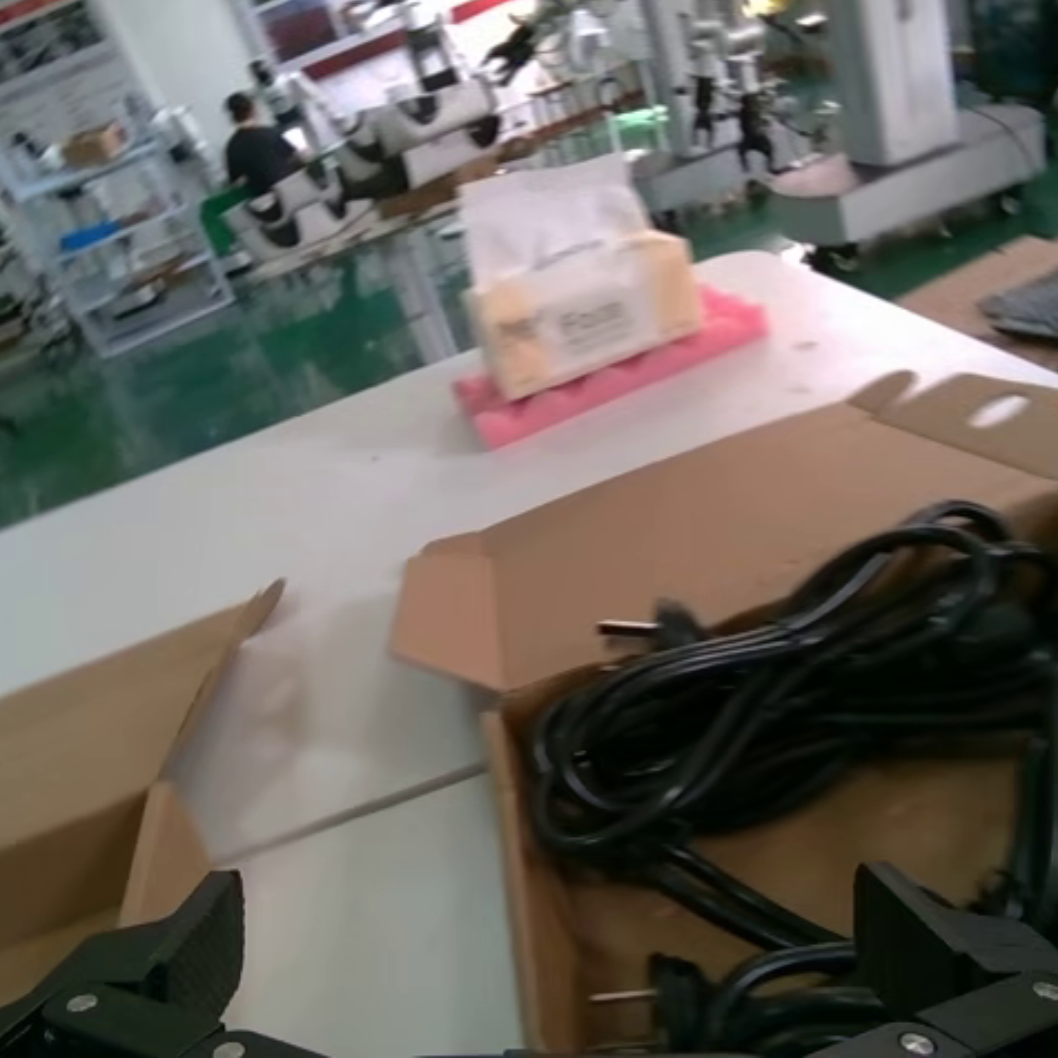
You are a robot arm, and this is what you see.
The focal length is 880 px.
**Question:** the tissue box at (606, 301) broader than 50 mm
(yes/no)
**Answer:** yes

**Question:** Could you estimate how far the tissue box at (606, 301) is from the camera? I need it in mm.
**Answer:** 619 mm

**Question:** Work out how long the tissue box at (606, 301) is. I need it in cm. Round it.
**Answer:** 16 cm

